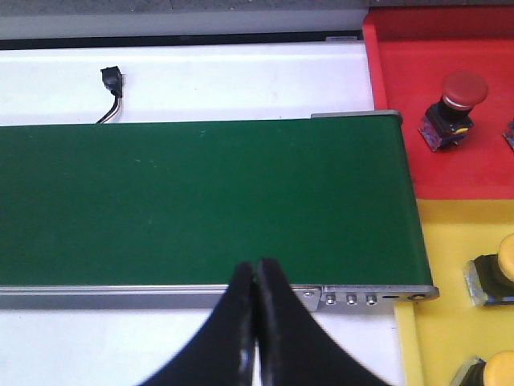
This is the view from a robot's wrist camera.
With axes x right, y up, z forward, give the vector in centimetres that goes from the camera to the small black connector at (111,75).

[-16.8, 12.6, 46.8]

